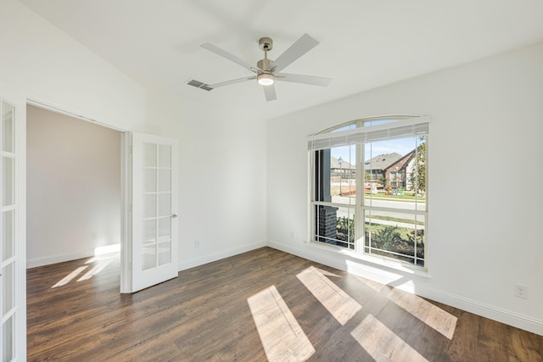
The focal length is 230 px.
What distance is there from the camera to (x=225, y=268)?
12.3 feet

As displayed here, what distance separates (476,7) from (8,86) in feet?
11.1

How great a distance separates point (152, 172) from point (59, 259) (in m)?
2.55

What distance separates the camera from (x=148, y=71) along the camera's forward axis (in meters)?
2.74

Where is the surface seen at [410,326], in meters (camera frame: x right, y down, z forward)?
(1.40, 1.48, 2.28)

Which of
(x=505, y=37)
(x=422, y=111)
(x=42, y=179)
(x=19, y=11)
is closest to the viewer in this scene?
(x=19, y=11)

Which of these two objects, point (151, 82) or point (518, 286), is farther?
point (151, 82)

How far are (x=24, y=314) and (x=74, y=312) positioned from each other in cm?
103

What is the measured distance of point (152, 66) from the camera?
2.61 metres

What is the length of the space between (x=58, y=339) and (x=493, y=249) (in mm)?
4404

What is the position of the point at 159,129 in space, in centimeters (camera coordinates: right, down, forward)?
(-170, -78, 340)

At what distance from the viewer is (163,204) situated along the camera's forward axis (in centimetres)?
331

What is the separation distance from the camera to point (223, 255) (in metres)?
4.20

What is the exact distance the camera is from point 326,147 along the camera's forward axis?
387 centimetres

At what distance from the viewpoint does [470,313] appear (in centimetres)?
251

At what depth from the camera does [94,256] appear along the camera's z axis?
4227 millimetres

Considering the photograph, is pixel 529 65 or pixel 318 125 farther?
pixel 318 125

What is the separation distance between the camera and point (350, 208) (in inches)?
145

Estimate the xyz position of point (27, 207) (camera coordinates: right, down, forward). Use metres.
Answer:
(-4.04, 0.44, 3.73)

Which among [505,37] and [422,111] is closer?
[505,37]

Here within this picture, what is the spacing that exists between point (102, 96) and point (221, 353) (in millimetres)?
2867

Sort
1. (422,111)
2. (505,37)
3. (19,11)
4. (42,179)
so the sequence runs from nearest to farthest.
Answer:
(19,11)
(505,37)
(422,111)
(42,179)

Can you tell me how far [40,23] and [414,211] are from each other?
4284mm
